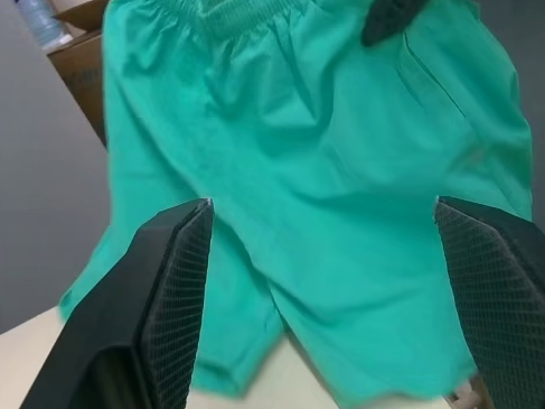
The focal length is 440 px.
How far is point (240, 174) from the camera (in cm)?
33.7
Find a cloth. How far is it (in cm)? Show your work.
Location: (247, 99)
Edge pixels: (106, 119), (530, 184)
Apparent span = √((530 - 106)² + (184 - 119)²) = 429 px
Physical span ≈ 30.7 cm
Depth = focal length · physical span / apparent span = 440 · 30.7 / 429 = 31.5 cm
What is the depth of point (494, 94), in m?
0.289
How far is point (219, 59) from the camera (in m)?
0.331
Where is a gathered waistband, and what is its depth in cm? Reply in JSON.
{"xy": [227, 15], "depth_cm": 32.0}
